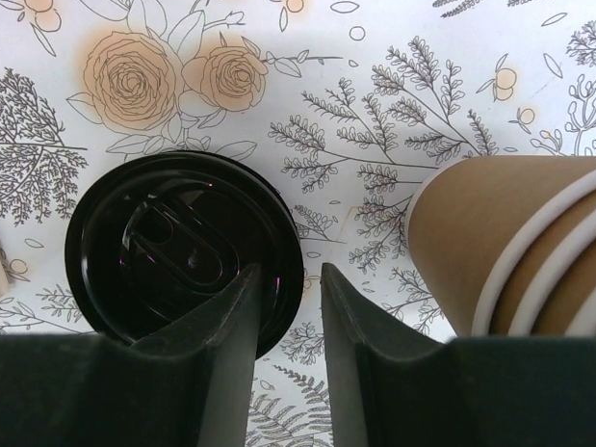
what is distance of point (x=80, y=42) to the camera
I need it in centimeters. 14.9
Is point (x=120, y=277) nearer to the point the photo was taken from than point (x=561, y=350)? no
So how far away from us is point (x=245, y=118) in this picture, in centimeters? 16.2
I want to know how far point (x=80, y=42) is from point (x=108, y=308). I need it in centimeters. 10.7
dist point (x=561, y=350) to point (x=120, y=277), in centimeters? 16.2
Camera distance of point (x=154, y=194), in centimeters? 14.8
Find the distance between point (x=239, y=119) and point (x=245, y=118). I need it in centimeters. 0.3
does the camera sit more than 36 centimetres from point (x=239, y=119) no
